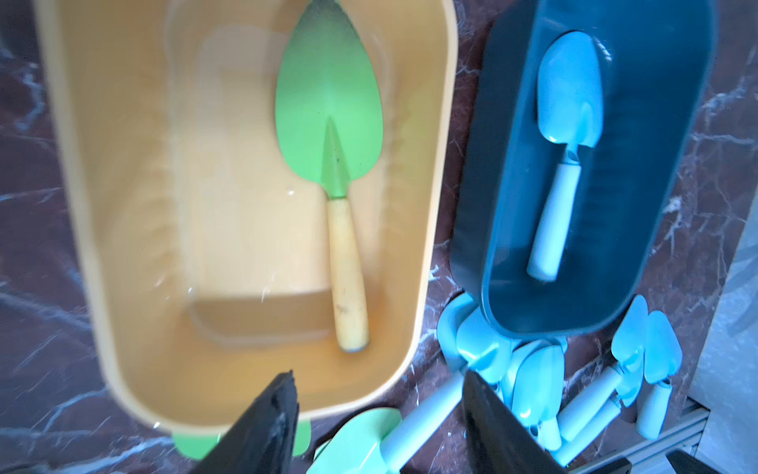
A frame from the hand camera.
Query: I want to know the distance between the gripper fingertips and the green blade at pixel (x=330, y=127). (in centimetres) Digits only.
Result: 14.8
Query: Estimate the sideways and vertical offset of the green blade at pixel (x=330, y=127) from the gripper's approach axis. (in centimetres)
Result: left by 3.2; up by 6.8
